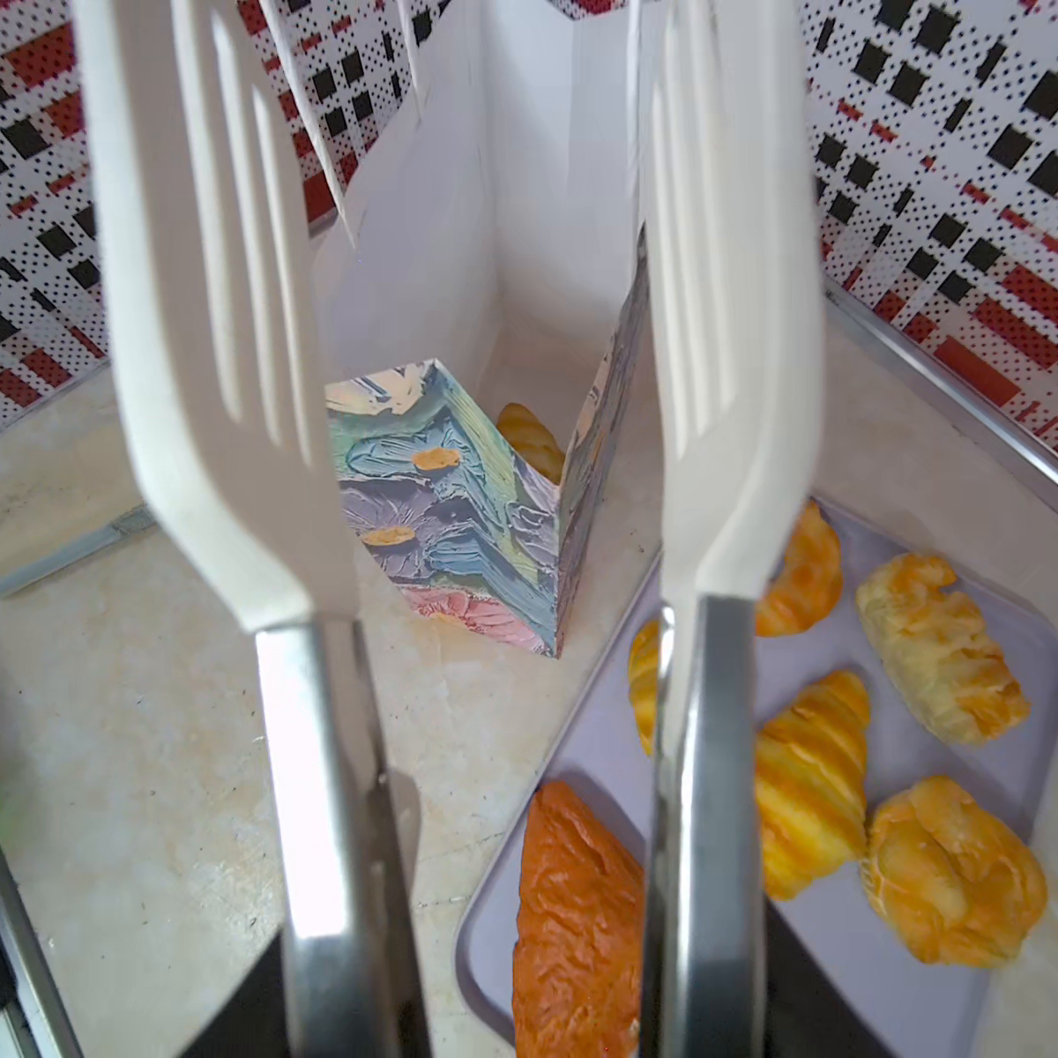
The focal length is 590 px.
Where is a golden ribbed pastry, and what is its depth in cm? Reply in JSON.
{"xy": [953, 879], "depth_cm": 31.2}
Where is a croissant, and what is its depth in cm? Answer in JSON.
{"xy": [806, 589], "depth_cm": 39.4}
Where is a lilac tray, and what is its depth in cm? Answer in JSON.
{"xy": [918, 1004], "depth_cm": 33.5}
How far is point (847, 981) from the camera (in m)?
0.340
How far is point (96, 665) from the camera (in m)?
0.419
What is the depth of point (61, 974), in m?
0.355
